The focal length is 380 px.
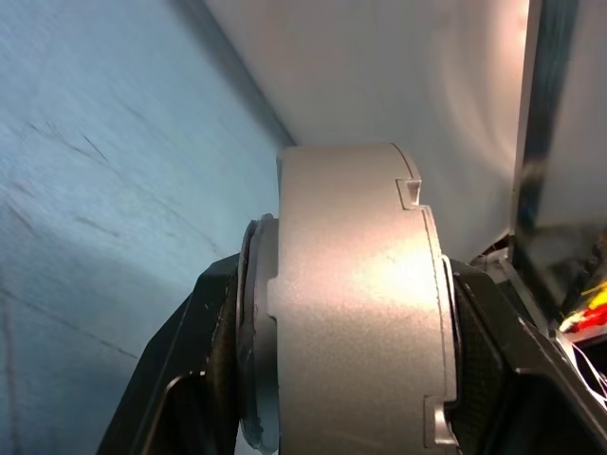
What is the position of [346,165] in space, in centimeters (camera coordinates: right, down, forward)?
(1.0, -1.4, 8.4)

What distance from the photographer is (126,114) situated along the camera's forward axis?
0.20 metres

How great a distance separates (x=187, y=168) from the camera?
0.808ft

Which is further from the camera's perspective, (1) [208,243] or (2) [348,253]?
(1) [208,243]

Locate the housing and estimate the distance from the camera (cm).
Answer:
(351, 303), 6.5 cm

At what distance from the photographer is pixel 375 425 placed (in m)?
0.06

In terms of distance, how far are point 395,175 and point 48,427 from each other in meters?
0.12

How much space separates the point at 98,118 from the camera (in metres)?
0.18

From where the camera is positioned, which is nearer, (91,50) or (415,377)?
(415,377)

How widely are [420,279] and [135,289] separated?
0.13m

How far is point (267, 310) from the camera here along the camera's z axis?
65 millimetres

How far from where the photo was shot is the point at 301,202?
76 mm

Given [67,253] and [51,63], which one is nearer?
[67,253]

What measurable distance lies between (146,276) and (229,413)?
11.6 cm

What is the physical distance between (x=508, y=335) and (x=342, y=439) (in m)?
0.03

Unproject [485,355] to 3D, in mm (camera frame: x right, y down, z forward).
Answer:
(30, 21, 62)

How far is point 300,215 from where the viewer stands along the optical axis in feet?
0.24

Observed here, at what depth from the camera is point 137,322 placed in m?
0.15
